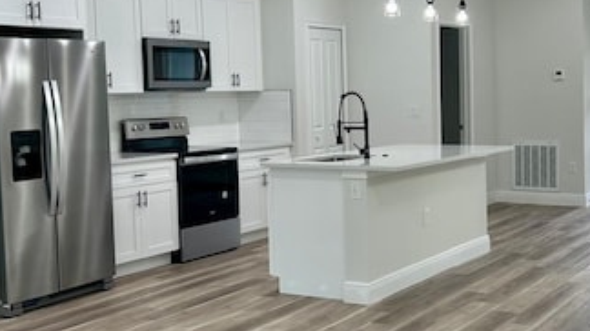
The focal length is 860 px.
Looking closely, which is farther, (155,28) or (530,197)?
(530,197)

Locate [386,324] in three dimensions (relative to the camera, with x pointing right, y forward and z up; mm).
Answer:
(542, 5032, -934)

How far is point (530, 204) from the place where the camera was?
971 cm

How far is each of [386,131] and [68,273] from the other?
388cm

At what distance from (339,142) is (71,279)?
297 centimetres

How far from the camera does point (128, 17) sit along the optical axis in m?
6.93

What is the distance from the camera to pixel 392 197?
225 inches

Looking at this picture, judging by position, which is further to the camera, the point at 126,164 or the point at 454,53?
the point at 454,53

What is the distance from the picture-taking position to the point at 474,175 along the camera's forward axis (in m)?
6.81

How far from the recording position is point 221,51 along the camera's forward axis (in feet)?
25.5

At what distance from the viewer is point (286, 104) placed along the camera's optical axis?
8067mm

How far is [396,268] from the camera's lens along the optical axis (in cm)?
578

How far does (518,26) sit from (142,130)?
4713mm

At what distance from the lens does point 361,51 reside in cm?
878

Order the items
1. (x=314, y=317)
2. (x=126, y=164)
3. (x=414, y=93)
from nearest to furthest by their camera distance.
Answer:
(x=314, y=317), (x=126, y=164), (x=414, y=93)

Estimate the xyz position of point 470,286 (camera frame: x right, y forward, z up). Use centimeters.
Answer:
(121, 585, -84)

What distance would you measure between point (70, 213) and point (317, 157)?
1718 mm

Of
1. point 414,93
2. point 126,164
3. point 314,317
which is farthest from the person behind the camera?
point 414,93

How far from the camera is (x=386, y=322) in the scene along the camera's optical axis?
5.07m

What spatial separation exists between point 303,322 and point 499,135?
5.52m

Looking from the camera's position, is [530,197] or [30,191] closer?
[30,191]

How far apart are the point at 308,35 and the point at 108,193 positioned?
2901mm

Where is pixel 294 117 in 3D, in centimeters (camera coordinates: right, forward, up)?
(0, 808, 45)
